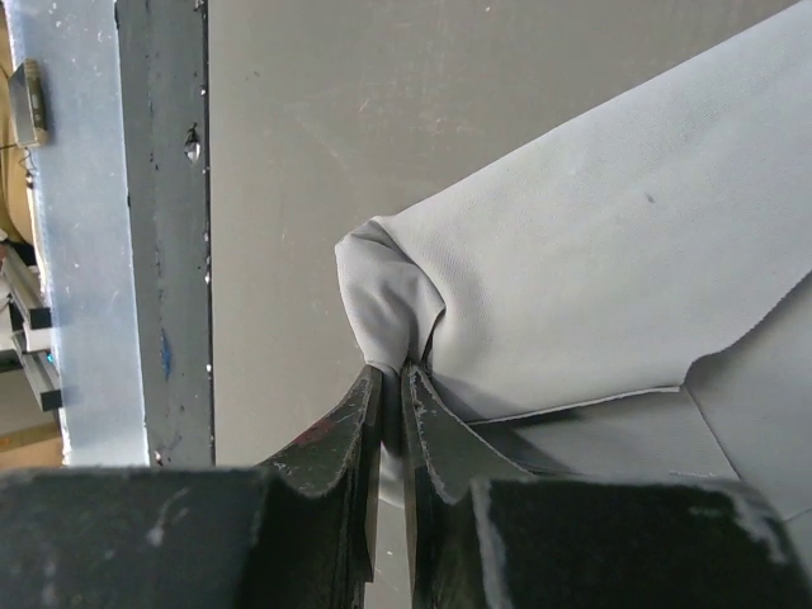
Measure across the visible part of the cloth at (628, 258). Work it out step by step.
Real size ≈ 5.7 cm
Edge pixels: (560, 125), (686, 373)
Size in pixels = √((686 − 560)² + (373 − 125)²) = 278 px
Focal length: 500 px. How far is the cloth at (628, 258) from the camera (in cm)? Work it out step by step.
Depth = focal length × real size ÷ size in pixels = 500 × 5.7 ÷ 278 = 10.3 cm
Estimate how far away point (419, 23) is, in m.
0.135
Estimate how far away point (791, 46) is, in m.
0.079
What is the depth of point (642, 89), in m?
0.094
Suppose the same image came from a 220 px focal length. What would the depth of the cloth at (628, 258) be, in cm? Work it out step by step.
Depth = focal length × real size ÷ size in pixels = 220 × 5.7 ÷ 278 = 4.5 cm
